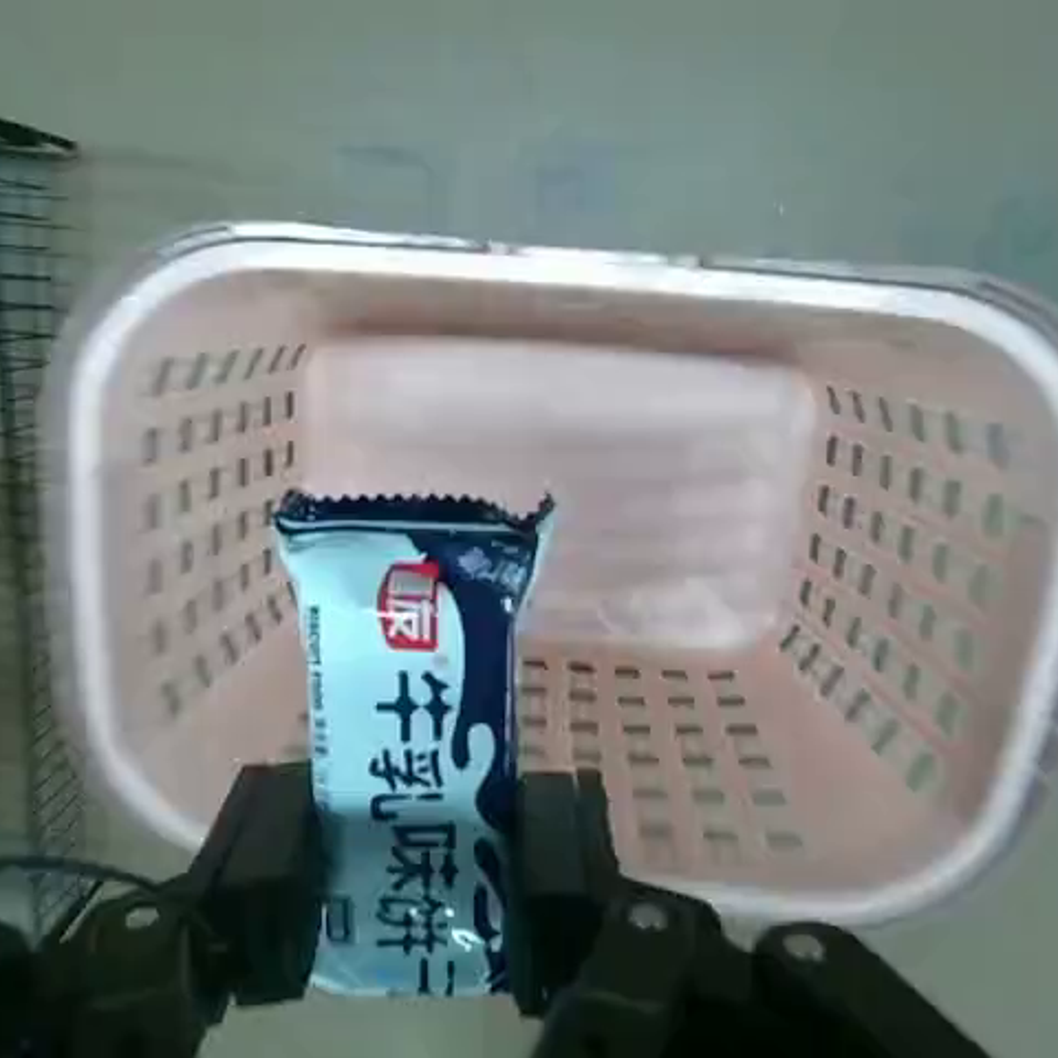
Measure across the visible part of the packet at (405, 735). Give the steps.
Actual size: about 7.4 cm
Edges: (398, 993), (412, 498)
Apparent size = sqrt((412 - 398)^2 + (993 - 498)^2) = 495 px
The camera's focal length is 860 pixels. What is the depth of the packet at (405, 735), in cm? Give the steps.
Distance = focal length * actual size / apparent size = 860 * 7.4 / 495 = 12.9 cm
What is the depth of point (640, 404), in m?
0.391
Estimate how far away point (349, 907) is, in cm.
12.6
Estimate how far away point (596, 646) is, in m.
0.417
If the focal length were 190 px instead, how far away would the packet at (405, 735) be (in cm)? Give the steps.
Distance = focal length * actual size / apparent size = 190 * 7.4 / 495 = 2.8 cm
